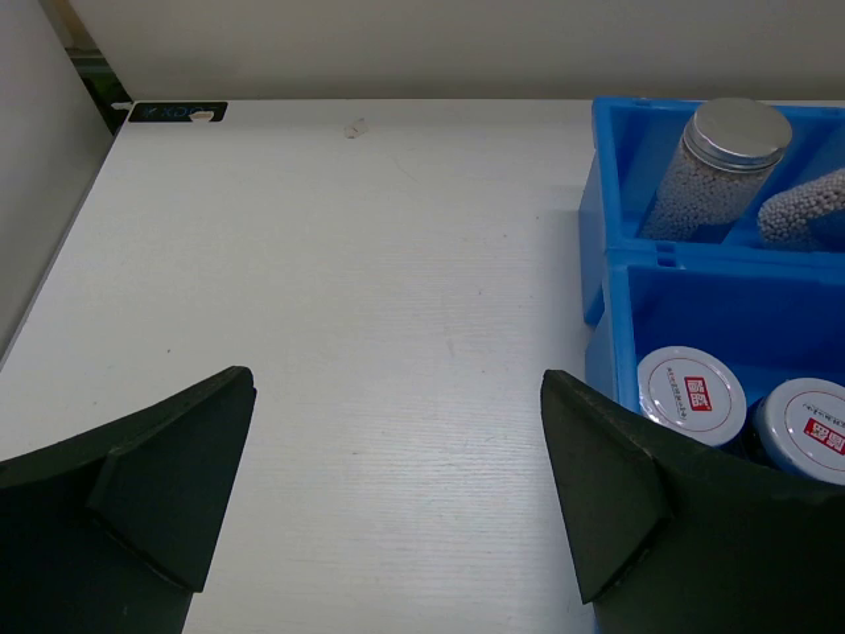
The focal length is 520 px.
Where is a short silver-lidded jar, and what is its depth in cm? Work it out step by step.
Location: (734, 139)
Opposite edges: (673, 157), (755, 193)
Size in pixels = sqrt((755 - 673)**2 + (193 - 157)**2) = 90 px
Real size ~ 5.6 cm
Depth = focal length * real size / size in pixels = 520 * 5.6 / 90 = 32.4 cm
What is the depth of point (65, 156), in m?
0.554
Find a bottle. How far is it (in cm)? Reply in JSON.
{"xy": [691, 395], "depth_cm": 28.7}
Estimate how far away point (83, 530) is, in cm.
7.6
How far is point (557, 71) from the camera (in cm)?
56.2
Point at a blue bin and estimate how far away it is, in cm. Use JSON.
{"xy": [635, 131], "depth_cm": 41.1}
